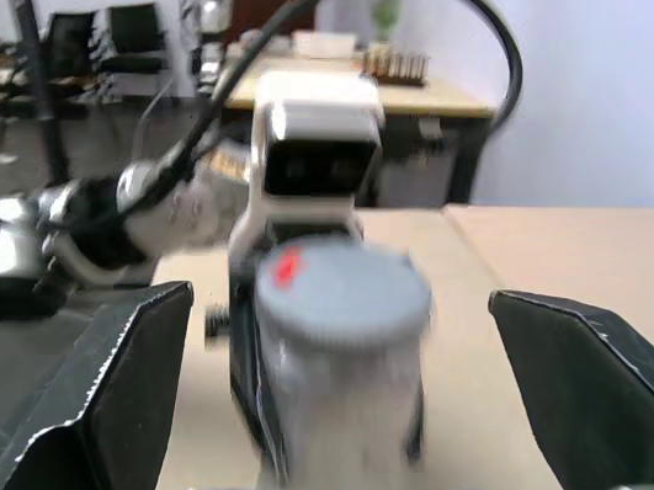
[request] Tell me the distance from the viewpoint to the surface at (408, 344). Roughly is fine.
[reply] 0.12 m.
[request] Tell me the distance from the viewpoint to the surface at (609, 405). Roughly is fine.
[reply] 0.07 m.
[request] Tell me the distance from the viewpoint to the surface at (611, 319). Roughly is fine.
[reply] 0.08 m.
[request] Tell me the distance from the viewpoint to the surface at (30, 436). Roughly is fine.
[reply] 0.05 m.
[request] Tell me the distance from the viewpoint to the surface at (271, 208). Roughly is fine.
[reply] 0.20 m.
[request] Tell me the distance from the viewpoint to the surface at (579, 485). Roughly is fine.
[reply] 0.08 m.
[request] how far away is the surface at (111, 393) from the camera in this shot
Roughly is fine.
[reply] 0.06 m.
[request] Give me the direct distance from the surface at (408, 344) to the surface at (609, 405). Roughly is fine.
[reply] 0.05 m.
